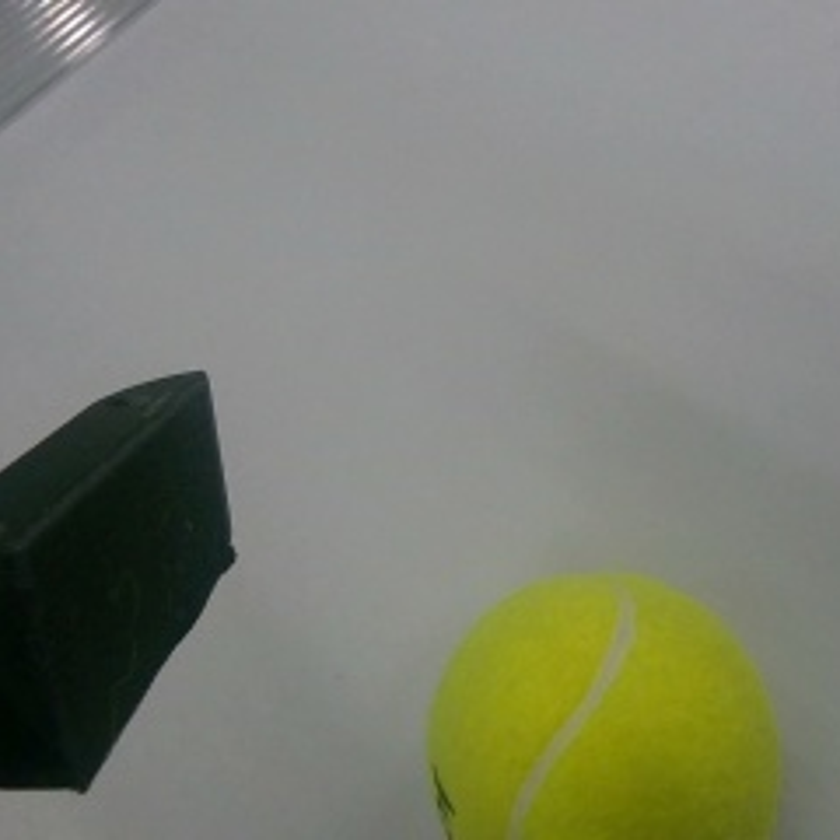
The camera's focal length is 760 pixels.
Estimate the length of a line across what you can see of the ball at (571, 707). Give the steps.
Actual size: about 6.0 cm
Edges: (432, 707), (771, 707)
Size in pixels = 771 - 432 = 339 px
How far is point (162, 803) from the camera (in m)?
0.190
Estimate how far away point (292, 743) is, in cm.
19.0
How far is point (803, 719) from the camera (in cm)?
16.8
